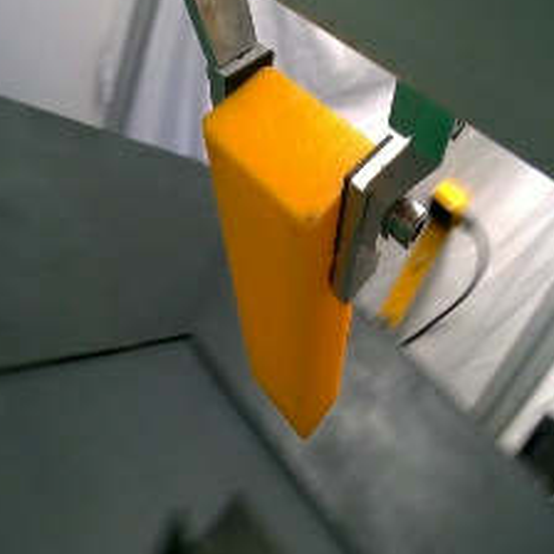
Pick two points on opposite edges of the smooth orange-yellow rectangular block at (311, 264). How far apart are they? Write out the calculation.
Physical size ~ 13.8 cm
Edges: (273, 70), (337, 393)
Apparent size = sqrt((337 - 273)**2 + (393 - 70)**2) = 329 px
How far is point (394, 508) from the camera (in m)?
0.465
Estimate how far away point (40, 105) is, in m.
0.893
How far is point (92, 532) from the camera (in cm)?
31.9
